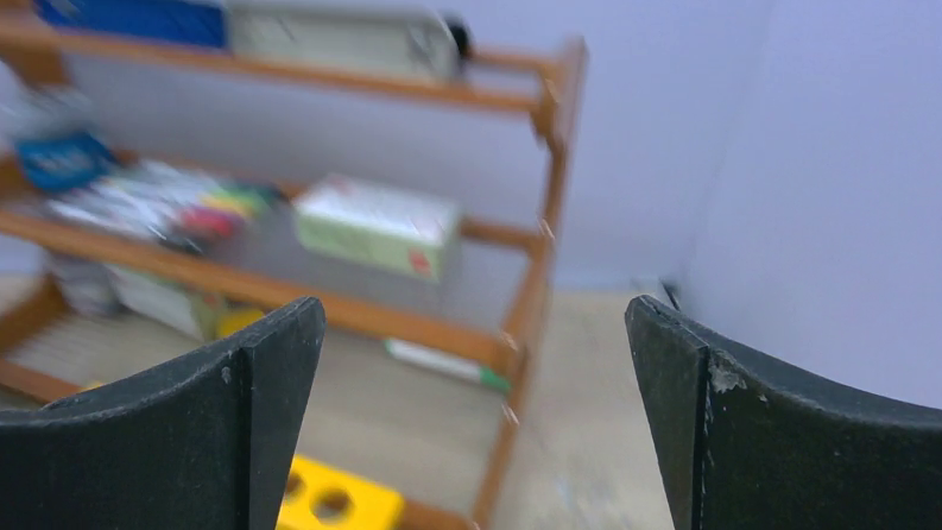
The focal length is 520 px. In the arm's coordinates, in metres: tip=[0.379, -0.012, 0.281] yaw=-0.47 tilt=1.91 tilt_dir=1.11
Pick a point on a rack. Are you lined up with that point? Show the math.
Rack: at (6, 30)
Going straight down, the gripper lands: below the image
Error right in the image ≈ -0.320 m
Error up in the image ≈ 0.252 m
Image right, in the arm's axes = (cos(yaw), sin(yaw)) = (cos(-0.47), sin(-0.47)) = (0.892, -0.453)
Image up, in the arm's axes = (-sin(yaw), cos(yaw)) = (0.453, 0.892)
Move = error right × image right + error up × image up = -0.320 × (0.892, -0.453) + 0.252 × (0.453, 0.892) = (-0.171, 0.370) m
New position = tip + move = (0.379, -0.012) + (-0.171, 0.370) = (0.208, 0.358) m
Distance to move = √((-0.171)² + 0.370²) = 0.408 m
Lined up (within 0.02 m)? 0.408 ≥ 0.02, so no
